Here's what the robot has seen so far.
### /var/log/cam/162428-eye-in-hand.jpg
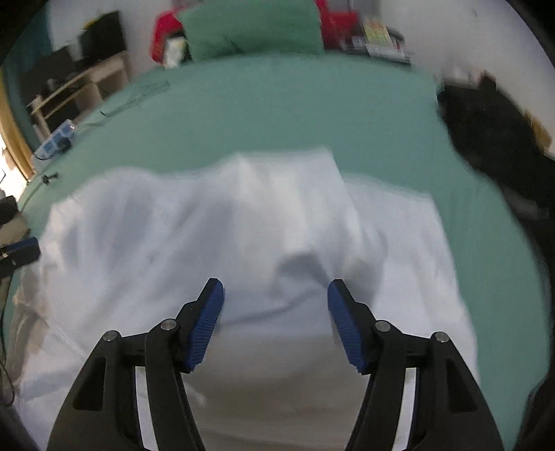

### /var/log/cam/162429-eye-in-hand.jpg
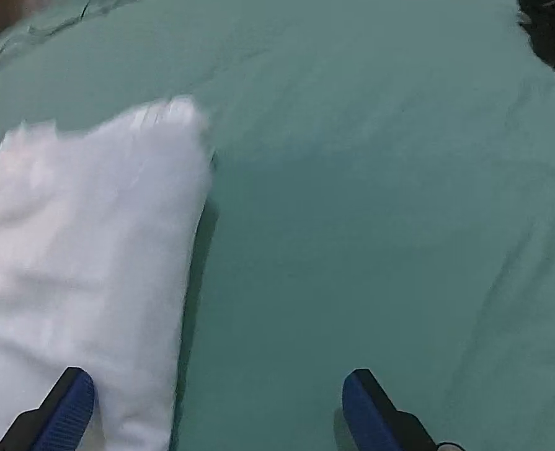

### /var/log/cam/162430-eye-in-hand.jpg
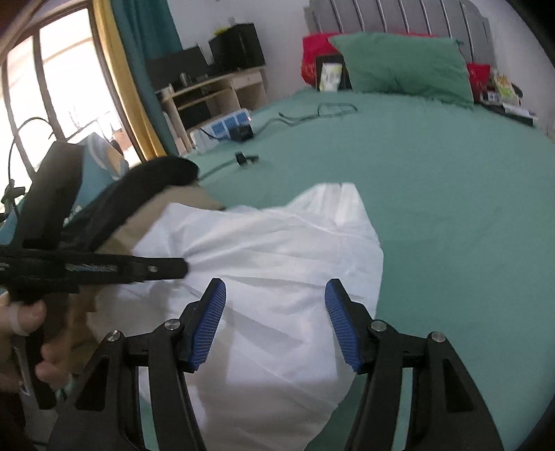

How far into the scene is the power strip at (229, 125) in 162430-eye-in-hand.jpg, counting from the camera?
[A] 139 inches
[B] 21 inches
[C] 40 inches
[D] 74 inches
[B] 21 inches

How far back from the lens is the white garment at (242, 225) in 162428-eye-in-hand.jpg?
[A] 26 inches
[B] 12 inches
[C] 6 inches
[C] 6 inches

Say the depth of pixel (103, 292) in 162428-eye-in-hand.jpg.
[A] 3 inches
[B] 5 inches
[B] 5 inches

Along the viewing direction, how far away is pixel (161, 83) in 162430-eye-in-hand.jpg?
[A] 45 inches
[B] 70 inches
[A] 45 inches

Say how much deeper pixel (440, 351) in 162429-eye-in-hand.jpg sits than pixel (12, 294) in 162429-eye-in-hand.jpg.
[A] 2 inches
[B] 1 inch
[B] 1 inch

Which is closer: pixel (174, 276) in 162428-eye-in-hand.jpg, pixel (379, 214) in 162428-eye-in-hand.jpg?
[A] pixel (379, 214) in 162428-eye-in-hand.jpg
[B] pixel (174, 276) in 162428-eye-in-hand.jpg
[B] pixel (174, 276) in 162428-eye-in-hand.jpg

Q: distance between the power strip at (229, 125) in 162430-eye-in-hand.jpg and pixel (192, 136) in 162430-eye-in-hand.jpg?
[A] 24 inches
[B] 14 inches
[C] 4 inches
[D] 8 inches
[C] 4 inches

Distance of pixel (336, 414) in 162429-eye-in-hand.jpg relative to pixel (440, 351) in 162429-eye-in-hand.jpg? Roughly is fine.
2 inches

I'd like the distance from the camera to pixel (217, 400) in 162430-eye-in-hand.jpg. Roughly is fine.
3 inches

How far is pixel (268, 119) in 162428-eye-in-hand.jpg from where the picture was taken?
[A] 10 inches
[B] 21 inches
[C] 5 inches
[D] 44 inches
[A] 10 inches

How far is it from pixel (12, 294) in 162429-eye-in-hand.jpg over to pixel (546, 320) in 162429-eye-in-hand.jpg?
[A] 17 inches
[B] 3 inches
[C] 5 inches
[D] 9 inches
[D] 9 inches

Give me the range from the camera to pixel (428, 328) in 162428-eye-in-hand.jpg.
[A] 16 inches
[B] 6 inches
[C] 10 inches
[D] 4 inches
[D] 4 inches

